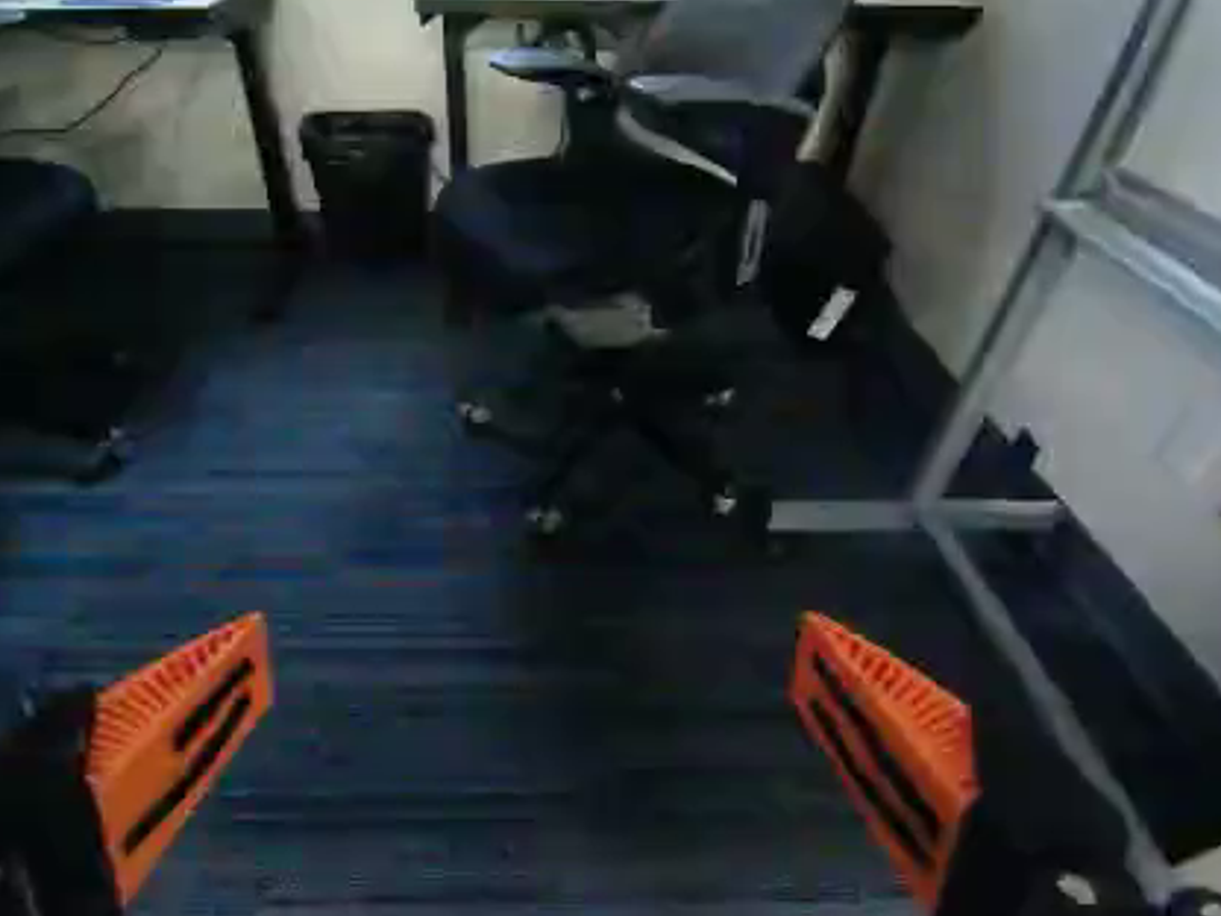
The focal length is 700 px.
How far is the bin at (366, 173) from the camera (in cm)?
198.5
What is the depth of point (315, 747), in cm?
103.8
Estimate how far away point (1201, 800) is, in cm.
93.7
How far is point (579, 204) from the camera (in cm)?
117.3
